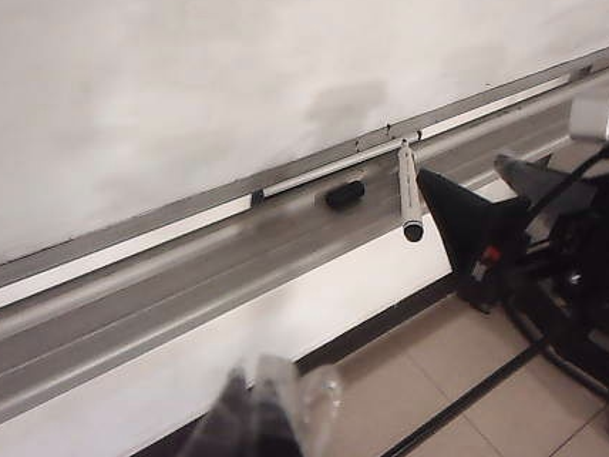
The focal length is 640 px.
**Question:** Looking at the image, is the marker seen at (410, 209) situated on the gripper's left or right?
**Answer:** right

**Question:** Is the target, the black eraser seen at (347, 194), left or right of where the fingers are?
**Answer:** right

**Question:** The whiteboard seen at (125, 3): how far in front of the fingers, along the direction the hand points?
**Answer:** about 26.0cm

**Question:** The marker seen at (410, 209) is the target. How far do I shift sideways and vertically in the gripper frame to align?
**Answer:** right: 8.7cm / down: 22.4cm

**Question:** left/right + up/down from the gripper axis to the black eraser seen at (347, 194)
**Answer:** right: 3.6cm / down: 21.8cm

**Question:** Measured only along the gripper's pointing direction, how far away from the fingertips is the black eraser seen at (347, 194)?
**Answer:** about 38.0cm

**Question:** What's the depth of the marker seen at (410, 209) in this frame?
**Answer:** about 52.4cm

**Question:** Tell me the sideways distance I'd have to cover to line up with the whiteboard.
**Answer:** left: 8.8cm

